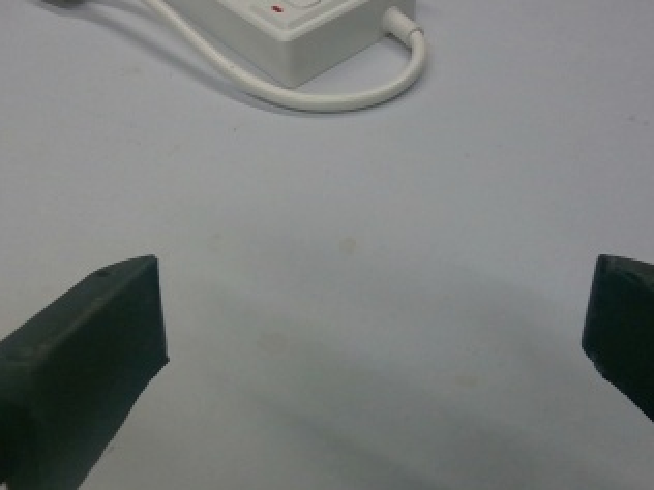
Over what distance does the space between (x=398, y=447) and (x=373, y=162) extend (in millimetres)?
106

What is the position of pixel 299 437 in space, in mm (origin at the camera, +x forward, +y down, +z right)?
(124, 53, -8)

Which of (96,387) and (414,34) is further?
(414,34)

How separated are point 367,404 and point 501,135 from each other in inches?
4.85

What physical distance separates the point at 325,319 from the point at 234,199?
6.2 centimetres

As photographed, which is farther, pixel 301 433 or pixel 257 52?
pixel 257 52

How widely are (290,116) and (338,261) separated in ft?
0.259

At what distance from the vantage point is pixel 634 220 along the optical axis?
15.8 cm

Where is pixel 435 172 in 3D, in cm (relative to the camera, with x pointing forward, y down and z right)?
(17.5, -2.8, 4.2)

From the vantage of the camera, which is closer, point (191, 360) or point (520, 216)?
point (191, 360)

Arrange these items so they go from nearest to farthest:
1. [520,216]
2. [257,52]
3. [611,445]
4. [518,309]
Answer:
[611,445] < [518,309] < [520,216] < [257,52]

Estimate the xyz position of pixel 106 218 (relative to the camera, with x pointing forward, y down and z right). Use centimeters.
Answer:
(17.3, -1.0, -8.5)

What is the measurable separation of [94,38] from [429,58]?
18.3 centimetres

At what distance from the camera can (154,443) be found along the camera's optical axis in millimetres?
125

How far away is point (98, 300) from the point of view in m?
0.073

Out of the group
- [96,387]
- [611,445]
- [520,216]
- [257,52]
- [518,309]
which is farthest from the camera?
[257,52]

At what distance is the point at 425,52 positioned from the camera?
20.8 cm

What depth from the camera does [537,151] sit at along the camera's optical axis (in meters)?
0.179

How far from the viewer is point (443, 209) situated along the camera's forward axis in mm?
165

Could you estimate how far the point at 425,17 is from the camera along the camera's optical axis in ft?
0.788

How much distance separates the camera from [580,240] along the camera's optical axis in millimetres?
154

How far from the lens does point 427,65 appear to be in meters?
0.215

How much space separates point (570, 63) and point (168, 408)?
22.4 cm
